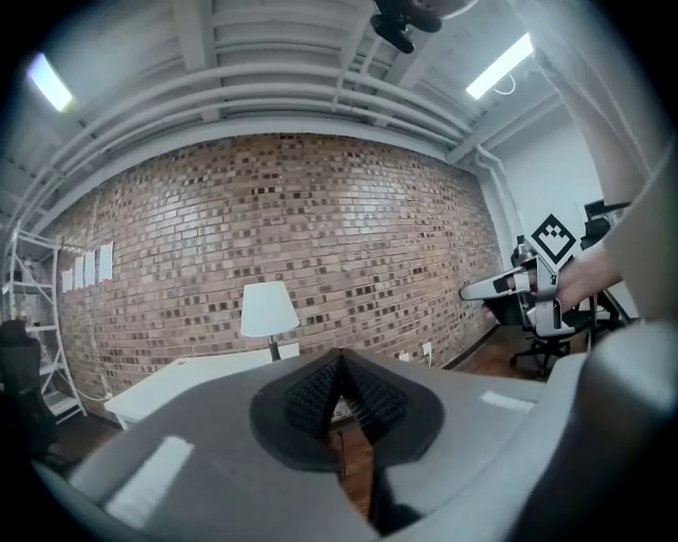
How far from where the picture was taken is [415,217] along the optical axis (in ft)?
4.35

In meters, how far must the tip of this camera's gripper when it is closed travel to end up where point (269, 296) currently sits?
0.46

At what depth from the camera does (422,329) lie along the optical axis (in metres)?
1.20

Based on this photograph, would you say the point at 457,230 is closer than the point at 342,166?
No

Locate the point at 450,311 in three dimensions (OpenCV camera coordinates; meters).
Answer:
(1.080, 0.401, 1.322)

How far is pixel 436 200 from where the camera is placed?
1464 mm

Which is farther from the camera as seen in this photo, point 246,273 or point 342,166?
point 342,166

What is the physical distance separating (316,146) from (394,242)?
104.2cm

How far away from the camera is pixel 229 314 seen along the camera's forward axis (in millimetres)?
826

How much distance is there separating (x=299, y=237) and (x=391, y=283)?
740 millimetres

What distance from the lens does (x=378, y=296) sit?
1118mm

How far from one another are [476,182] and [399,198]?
6.359 feet

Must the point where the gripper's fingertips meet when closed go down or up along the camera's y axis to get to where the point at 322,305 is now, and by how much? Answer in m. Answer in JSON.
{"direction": "down", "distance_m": 0.171}

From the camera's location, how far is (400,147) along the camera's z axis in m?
1.44

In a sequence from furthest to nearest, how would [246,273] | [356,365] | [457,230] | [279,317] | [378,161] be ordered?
[457,230]
[378,161]
[246,273]
[279,317]
[356,365]

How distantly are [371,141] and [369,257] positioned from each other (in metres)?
1.22

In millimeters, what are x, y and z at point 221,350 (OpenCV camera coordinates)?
(-706, 491, 779)

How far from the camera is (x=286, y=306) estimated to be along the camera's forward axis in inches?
21.11

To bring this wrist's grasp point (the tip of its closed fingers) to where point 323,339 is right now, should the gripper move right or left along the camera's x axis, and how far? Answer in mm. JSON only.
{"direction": "left", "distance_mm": 102}

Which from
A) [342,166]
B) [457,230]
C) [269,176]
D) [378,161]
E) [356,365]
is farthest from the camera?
[457,230]

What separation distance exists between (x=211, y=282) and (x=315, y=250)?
26.93 inches

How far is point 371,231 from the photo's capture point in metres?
1.17

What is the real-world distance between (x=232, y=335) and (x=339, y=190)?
123.2 centimetres

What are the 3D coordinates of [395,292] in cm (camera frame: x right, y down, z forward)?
(43.4, 17.1, 116.2)

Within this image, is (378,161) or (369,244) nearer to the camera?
(369,244)

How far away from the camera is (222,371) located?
2.362ft

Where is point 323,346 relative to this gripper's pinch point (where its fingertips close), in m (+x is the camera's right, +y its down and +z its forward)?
(-0.103, 0.439, 0.851)
